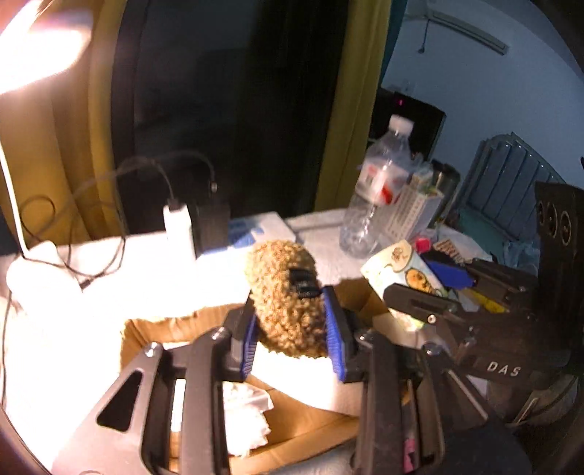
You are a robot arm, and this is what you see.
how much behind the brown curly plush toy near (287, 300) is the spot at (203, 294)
5.9 in

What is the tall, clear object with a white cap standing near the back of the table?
It is a plastic bottle.

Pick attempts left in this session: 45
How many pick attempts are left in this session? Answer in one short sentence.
There are 45 pick attempts left.

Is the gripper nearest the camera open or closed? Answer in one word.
Open

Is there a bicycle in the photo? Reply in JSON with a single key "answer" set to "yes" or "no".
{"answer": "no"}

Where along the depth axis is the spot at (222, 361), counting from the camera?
2.8 in

